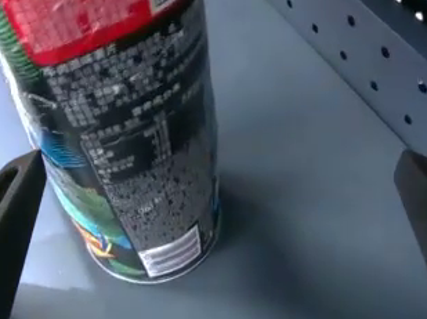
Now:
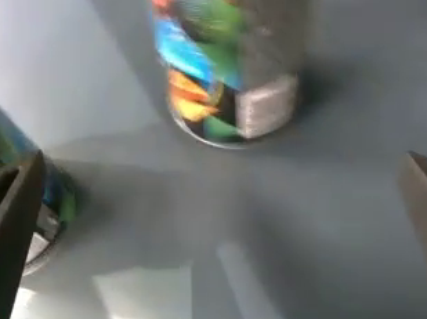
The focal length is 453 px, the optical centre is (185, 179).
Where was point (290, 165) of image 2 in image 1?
[205, 305]
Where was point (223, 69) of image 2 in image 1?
[111, 233]
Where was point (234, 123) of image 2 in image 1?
[140, 267]
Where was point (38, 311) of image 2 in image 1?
out of view
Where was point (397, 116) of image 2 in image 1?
[320, 251]
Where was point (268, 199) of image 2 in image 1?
out of view
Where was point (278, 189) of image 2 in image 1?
out of view
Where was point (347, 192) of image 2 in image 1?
out of view
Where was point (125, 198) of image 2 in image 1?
out of view
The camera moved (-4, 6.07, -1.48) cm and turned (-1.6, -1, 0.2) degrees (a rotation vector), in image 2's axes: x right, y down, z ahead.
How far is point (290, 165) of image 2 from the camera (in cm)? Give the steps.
In image 1: (205, 305)
Lens distortion: small
Corrected for the turn = (205, 305) rotated by (1.6, 1, -0.2) degrees = (213, 291)
Parallax in y = 291 - 165 = 126 px
Pixels from centre = 291 - 179 = 112 px
Depth = (focal length * move down - pixels from centre * move ahead) / parallax = (453 * 6.07 - 112 * (-1.48)) / 126 = (2749.71 - (-165.76)) / 126 = 2915.47 / 126 = 23.1 cm
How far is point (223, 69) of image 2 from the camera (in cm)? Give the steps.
In image 1: (111, 233)
Lens distortion: small
Corrected for the turn = (111, 233) rotated by (1.6, 1, -0.2) degrees = (119, 220)
Parallax in y = 220 - 69 = 151 px
Pixels from centre = 220 - 179 = 41 px
Depth = (focal length * move down - pixels from centre * move ahead) / parallax = (453 * 6.07 - 41 * (-1.48)) / 151 = (2749.71 - (-60.68)) / 151 = 2810.39 / 151 = 18.6 cm
